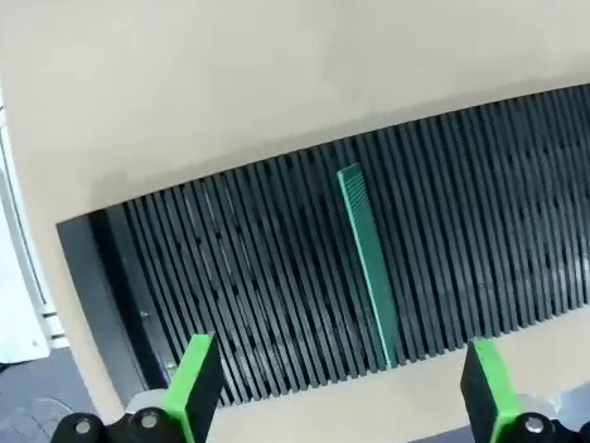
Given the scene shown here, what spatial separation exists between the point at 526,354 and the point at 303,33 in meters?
0.33

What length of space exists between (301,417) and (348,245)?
16.0 cm

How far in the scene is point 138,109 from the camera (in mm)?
336

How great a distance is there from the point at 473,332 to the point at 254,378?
17.7 cm

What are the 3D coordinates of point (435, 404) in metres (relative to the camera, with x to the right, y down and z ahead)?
(0.120, 0.160, 0.358)

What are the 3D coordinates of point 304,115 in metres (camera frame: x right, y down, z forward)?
(0.006, -0.079, 0.331)

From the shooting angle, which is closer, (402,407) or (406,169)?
(406,169)

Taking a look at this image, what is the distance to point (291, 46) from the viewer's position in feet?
1.06

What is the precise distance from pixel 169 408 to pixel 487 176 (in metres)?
0.28

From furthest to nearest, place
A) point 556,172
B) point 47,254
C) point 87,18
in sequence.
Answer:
point 47,254
point 87,18
point 556,172

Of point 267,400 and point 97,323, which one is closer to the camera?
point 97,323

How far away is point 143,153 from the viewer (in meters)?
0.34

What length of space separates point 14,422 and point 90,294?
1.67m

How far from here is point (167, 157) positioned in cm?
34.0

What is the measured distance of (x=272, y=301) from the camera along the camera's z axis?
329mm

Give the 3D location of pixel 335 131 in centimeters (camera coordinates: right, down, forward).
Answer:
(3.0, -6.7, 33.2)

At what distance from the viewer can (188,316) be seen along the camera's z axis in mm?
334

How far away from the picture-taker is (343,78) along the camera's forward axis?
0.33 metres

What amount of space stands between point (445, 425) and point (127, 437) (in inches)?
13.68

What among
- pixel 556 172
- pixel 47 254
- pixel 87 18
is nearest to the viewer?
pixel 556 172

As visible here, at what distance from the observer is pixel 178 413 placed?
0.322 feet

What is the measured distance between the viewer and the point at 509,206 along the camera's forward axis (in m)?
0.31

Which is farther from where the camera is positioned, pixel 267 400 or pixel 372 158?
pixel 267 400
